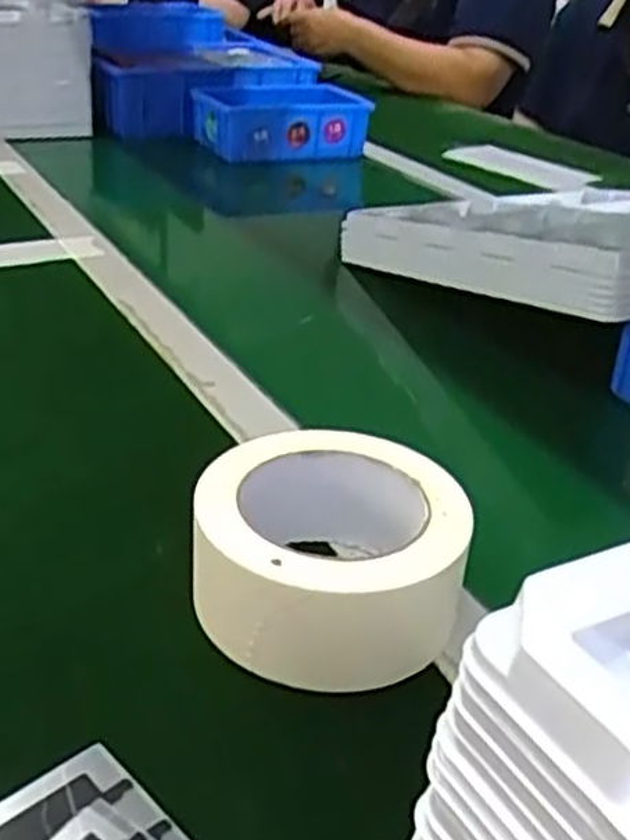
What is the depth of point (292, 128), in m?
1.106
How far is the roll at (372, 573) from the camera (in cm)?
37.3
